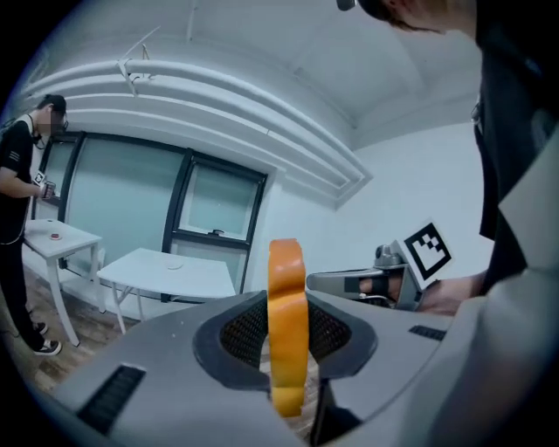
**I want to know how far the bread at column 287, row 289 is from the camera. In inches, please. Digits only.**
3.7

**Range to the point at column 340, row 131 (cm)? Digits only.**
156.5

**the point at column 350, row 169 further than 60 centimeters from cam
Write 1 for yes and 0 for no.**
1

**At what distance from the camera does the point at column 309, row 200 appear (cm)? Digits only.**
156.0

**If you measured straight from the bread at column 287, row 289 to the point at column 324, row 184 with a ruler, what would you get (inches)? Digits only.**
69.5

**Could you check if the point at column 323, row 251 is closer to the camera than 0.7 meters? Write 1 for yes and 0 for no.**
0

